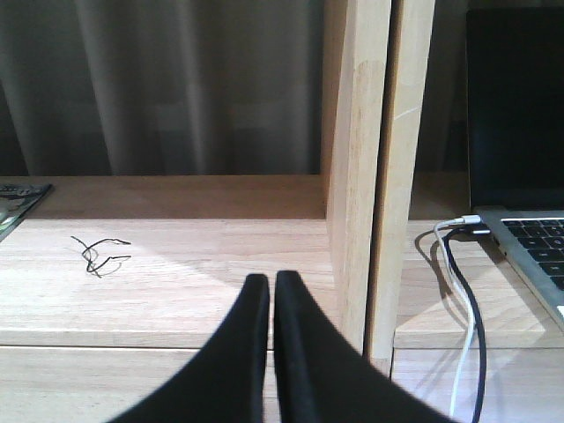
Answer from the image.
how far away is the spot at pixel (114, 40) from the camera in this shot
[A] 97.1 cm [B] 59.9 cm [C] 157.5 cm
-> [B] 59.9 cm
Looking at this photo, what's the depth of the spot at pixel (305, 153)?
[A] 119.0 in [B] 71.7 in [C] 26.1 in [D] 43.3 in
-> [C] 26.1 in
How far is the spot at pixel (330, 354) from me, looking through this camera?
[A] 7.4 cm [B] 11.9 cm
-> [A] 7.4 cm
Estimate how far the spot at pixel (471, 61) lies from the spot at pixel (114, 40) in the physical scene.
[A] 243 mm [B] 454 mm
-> [B] 454 mm
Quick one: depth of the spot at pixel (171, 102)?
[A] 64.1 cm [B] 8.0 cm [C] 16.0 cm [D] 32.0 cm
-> [A] 64.1 cm
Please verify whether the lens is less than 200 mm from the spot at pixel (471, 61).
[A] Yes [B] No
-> [B] No
